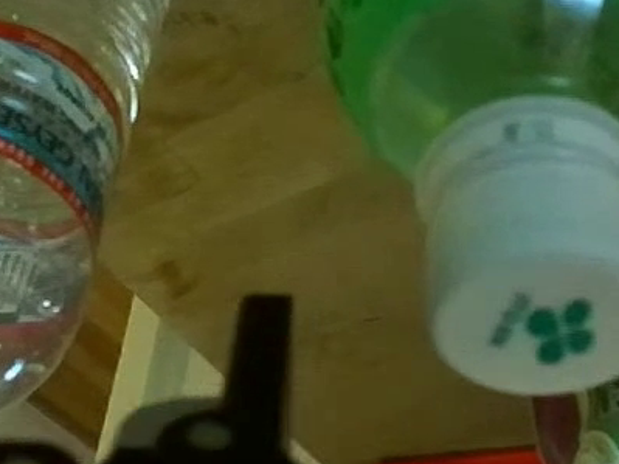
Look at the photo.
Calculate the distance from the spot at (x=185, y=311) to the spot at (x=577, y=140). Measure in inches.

approximately 13.4 in

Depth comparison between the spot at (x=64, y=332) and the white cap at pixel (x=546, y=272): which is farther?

the spot at (x=64, y=332)

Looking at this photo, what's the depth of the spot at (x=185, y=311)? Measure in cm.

approximately 47.4 cm

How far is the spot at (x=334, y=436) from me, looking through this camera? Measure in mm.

approximately 529 mm

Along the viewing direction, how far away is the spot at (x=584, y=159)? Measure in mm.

approximately 146 mm

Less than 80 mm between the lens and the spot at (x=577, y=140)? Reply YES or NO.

NO

